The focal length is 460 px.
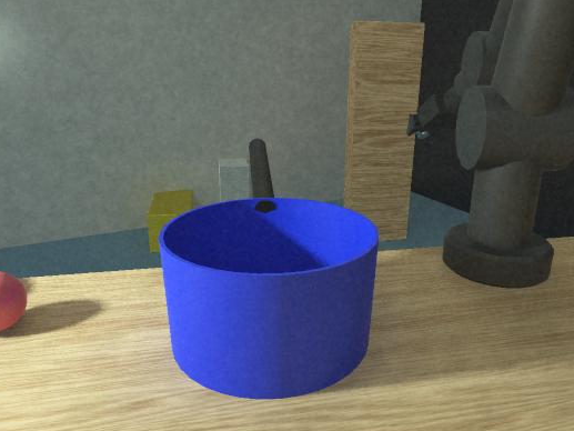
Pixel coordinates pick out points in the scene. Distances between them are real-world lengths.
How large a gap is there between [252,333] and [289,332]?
24 mm

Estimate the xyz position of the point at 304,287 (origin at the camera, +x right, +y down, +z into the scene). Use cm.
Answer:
(1.1, 4.6, 29.4)

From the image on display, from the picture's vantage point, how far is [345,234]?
42.0cm

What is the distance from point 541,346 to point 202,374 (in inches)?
10.78

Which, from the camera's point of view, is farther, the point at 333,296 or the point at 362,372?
the point at 362,372

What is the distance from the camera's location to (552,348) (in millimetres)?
372

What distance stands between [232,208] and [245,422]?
0.198 m

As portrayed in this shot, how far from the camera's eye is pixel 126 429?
0.297m

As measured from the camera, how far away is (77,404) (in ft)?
1.044

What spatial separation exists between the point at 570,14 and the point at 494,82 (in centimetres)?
8.6

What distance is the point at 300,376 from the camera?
31.7cm

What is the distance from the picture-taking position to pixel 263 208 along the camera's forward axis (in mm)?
446

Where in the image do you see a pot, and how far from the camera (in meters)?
(269, 312), 0.297 meters

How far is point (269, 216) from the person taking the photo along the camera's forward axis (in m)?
0.450

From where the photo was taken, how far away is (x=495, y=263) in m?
0.463

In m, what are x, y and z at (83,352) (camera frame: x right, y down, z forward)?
(-0.160, 0.108, 0.374)

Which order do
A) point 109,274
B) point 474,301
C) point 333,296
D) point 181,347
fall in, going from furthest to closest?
point 109,274 > point 474,301 > point 181,347 > point 333,296

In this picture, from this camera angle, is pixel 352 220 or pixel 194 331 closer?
pixel 194 331
